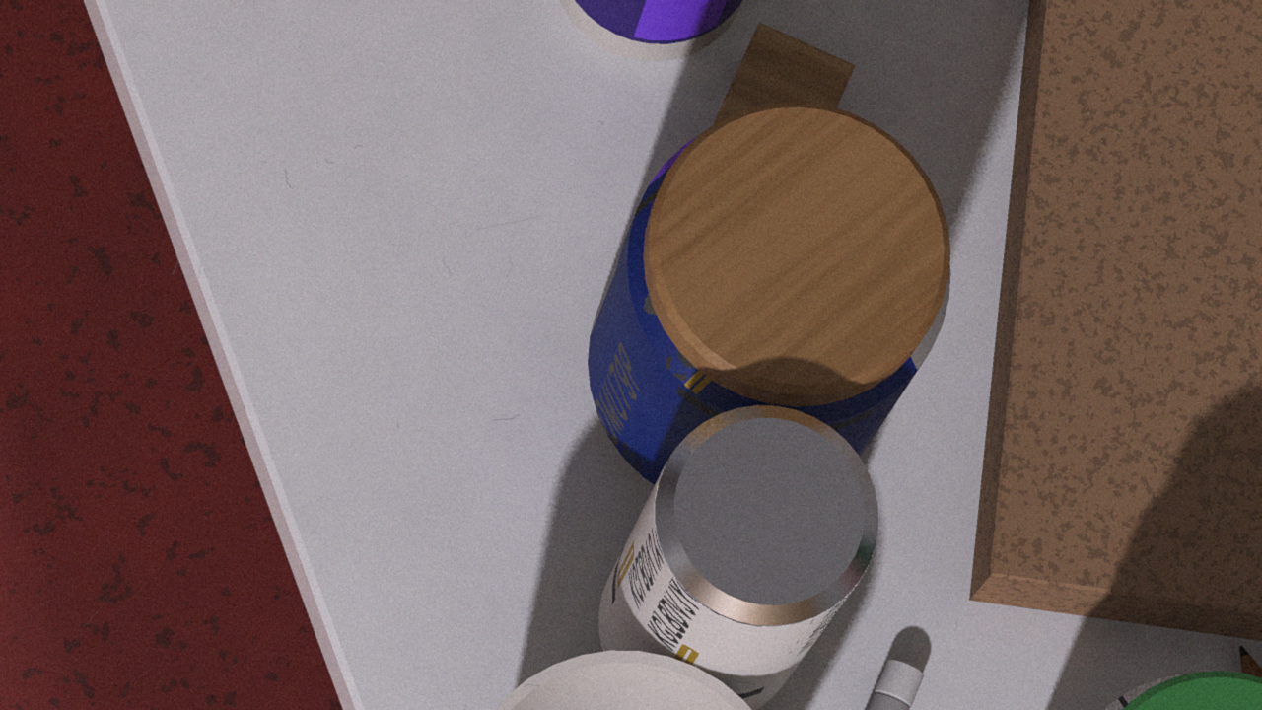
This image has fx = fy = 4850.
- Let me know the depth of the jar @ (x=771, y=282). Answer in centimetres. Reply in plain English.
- 116.2 centimeters from the camera.
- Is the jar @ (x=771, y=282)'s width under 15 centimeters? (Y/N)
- Y
